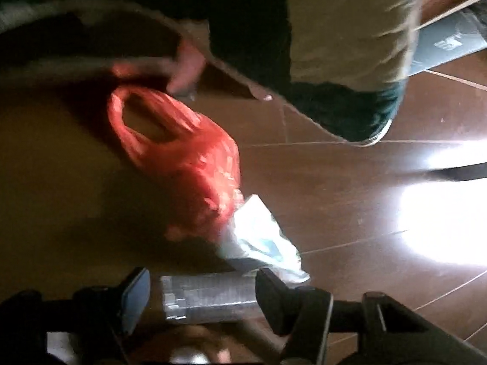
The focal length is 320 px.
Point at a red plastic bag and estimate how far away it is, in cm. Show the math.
Position in the image: (197, 167)
Edges: (146, 174), (227, 134)
Span in the image = √((227 - 146)² + (174 - 134)²) = 90 px
Physical span ≈ 10.3 cm
Depth = focal length · physical span / span in the image = 320 · 10.3 / 90 = 36.6 cm
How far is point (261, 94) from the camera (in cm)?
39.1
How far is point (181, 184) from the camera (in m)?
0.348
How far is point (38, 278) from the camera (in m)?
0.332
